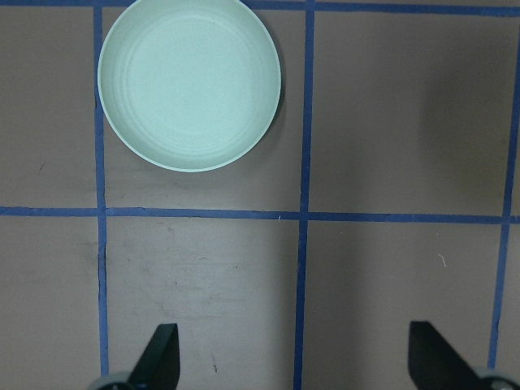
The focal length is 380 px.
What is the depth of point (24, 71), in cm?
43.6
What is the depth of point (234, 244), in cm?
45.6
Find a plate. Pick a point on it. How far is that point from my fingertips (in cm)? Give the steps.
Where the fingertips would meet: at (291, 331), depth ≈ 16.0 cm
Plate: at (190, 77), depth ≈ 43.2 cm
Forward = object depth − fingertip depth = 43.2 − 16.0 = 27.2 cm
Right of the fingertips ≈ -9.6 cm
Down from the fingertips ≈ -19.3 cm
Straight-line distance = √(forward² + right² + down²) = √(27.2² + (-9.6)² + (-19.3)²) = 34.7 cm
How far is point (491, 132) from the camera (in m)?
0.440
